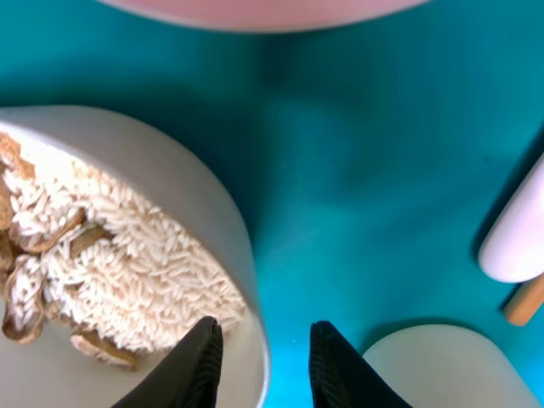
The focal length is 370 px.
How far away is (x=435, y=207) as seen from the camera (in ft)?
0.372

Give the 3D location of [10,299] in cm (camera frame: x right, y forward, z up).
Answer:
(-8.4, 11.6, -3.1)

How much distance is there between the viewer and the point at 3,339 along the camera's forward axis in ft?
0.398

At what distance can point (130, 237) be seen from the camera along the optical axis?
109mm

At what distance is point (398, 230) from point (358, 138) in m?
0.034

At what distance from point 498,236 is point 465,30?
2.33 inches

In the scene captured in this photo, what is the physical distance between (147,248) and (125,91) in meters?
0.046

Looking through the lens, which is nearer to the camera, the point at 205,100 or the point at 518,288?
the point at 205,100

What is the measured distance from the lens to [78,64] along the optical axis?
0.330 feet

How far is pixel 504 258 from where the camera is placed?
4.38 inches

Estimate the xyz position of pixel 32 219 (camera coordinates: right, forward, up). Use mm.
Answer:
(-71, 107, -5)

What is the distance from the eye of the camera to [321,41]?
93 millimetres

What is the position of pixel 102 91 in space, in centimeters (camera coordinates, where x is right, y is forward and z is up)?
(-4.8, 10.4, 3.2)

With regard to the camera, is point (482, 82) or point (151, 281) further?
point (151, 281)

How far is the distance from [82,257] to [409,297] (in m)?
0.111

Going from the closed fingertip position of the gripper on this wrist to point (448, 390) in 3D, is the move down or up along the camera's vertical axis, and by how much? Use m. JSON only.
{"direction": "down", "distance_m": 0.023}

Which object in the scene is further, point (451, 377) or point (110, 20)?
point (451, 377)

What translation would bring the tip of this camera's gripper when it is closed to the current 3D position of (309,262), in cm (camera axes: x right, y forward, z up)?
(1.6, 3.3, 1.4)

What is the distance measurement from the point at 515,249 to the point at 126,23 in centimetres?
12.6

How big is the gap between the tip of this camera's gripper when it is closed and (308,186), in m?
0.046

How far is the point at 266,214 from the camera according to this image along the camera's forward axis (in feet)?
0.394

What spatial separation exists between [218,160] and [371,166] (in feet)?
0.149

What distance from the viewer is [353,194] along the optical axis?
0.114 metres

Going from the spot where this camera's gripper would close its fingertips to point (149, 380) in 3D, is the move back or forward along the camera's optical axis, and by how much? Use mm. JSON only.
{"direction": "back", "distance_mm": 33}

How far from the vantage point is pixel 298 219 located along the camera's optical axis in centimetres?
12.0
